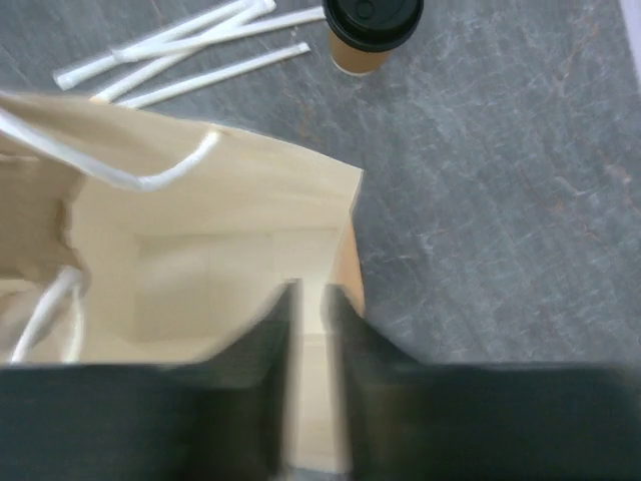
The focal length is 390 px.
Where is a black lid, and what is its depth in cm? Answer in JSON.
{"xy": [373, 25], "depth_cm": 32.7}
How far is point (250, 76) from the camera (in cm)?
42.2
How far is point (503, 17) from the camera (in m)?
0.45
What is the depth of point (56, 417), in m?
0.03
